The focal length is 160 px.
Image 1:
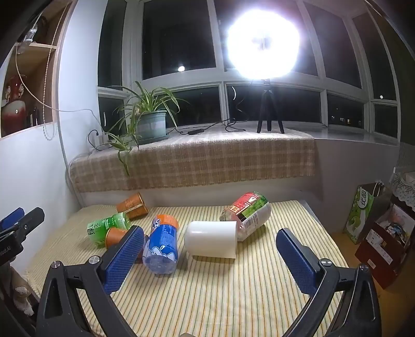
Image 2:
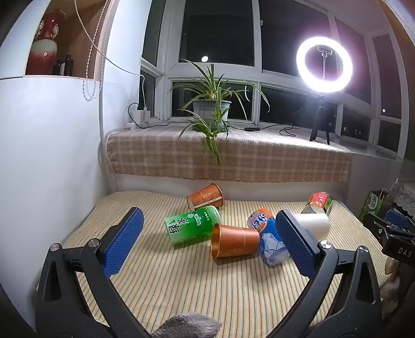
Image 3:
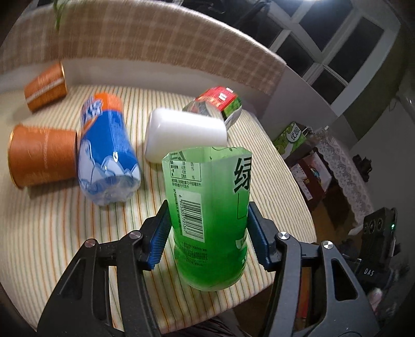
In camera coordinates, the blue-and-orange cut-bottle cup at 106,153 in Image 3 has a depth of 12.1 cm.
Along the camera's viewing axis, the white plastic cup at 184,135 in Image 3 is 17.9 cm out.
